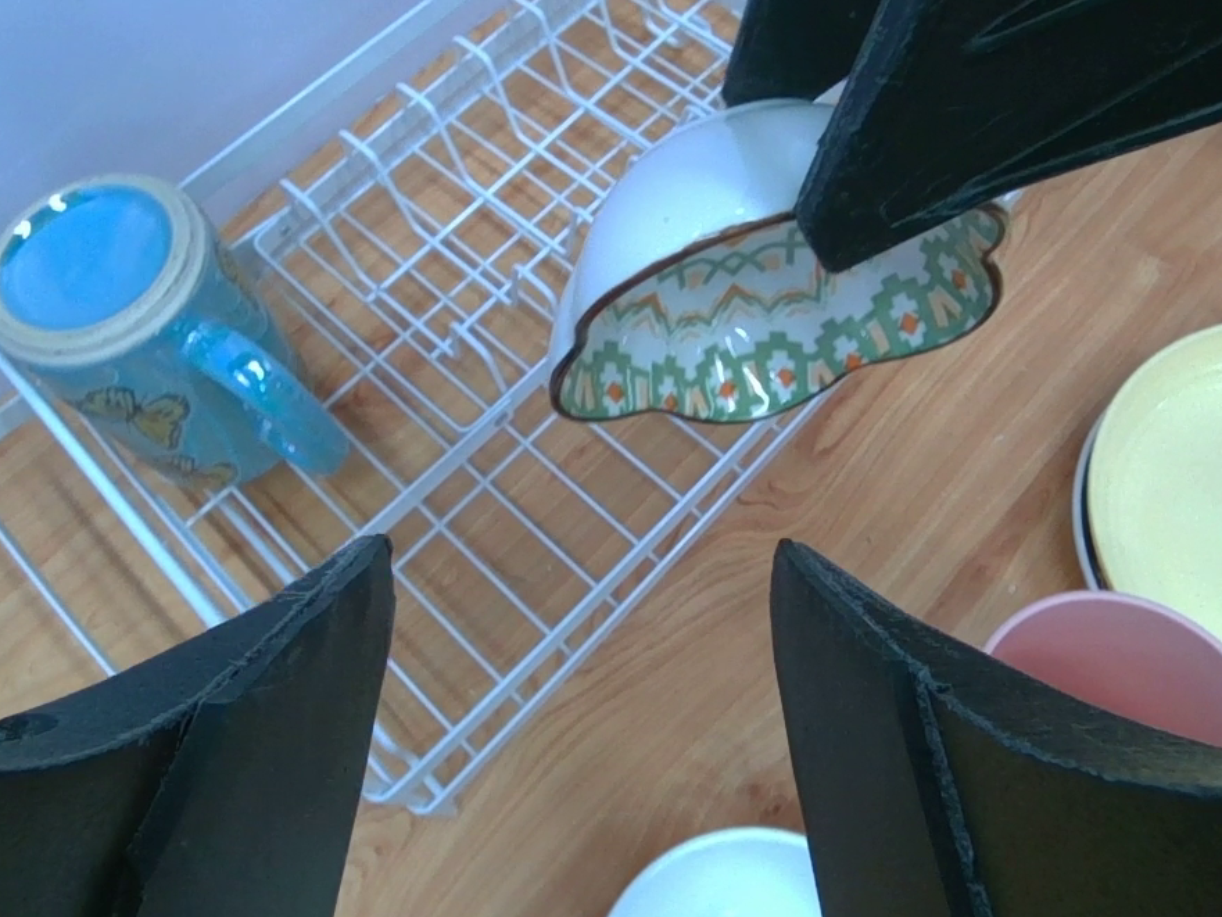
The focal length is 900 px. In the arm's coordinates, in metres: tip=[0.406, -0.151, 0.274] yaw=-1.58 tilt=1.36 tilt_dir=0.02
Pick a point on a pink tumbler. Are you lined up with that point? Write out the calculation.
Pink tumbler: pixel (1106, 645)
Spot straight below the gripper: (661, 784)
Error right in the image ≈ 0.150 m
Error up in the image ≈ 0.028 m
Image right, in the arm's axes = (cos(yaw), sin(yaw)) = (cos(-1.58), sin(-1.58)) = (-0.009, -1.000)
Image up, in the arm's axes = (-sin(yaw), cos(yaw)) = (1.000, -0.009)
Move = error right · image right + error up · image up = 0.150 · (-0.009, -1.000) + 0.028 · (1.000, -0.009) = (0.027, -0.150) m
Goal = tip + move = (0.406, -0.151) + (0.027, -0.150) = (0.433, -0.301) m
Length of the move = √(0.027² + (-0.150)²) = 0.152 m
Lined up (within 0.02 m)? 0.152 ≥ 0.02, so no
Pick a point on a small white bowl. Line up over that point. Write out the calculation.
Small white bowl: pixel (723, 892)
Spot straight below the gripper: (661, 784)
Error right in the image ≈ 0.023 m
Error up in the image ≈ -0.042 m
Image right, in the arm's axes = (cos(yaw), sin(yaw)) = (cos(-1.58), sin(-1.58)) = (-0.009, -1.000)
Image up, in the arm's axes = (-sin(yaw), cos(yaw)) = (1.000, -0.009)
Move = error right · image right + error up · image up = 0.023 · (-0.009, -1.000) + (-0.042) · (1.000, -0.009) = (-0.042, -0.023) m
Goal = tip + move = (0.406, -0.151) + (-0.042, -0.023) = (0.364, -0.174) m
Length of the move = √((-0.042)² + (-0.023)²) = 0.048 m
Already lined up (within 0.02 m)? 0.048 ≥ 0.02, so no
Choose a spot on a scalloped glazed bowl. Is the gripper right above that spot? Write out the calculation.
Scalloped glazed bowl: pixel (712, 326)
Spot straight below the gripper: (661, 784)
Error right in the image ≈ 0.025 m
Error up in the image ≈ 0.043 m
Image right, in the arm's axes = (cos(yaw), sin(yaw)) = (cos(-1.58), sin(-1.58)) = (-0.009, -1.000)
Image up, in the arm's axes = (-sin(yaw), cos(yaw)) = (1.000, -0.009)
Move = error right · image right + error up · image up = 0.025 · (-0.009, -1.000) + 0.043 · (1.000, -0.009) = (0.043, -0.025) m
Goal = tip + move = (0.406, -0.151) + (0.043, -0.025) = (0.449, -0.176) m
Length of the move = √(0.043² + (-0.025)²) = 0.050 m
Lined up (within 0.02 m)? 0.050 ≥ 0.02, so no
